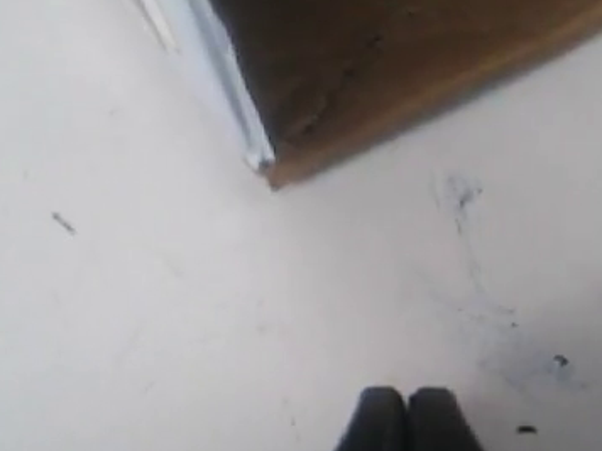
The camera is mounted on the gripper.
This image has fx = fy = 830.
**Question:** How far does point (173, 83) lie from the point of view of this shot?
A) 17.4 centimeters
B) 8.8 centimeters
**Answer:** A

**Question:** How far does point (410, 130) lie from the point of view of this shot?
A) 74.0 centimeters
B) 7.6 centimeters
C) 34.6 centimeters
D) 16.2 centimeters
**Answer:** D

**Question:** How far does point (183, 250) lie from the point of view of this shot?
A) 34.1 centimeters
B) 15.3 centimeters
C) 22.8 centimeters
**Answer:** B

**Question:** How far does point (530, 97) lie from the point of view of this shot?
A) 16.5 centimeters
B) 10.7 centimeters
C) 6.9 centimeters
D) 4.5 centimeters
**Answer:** A

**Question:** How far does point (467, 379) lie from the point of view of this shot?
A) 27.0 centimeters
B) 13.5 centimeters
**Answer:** B

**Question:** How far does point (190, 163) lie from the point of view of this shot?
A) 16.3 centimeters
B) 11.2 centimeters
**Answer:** A

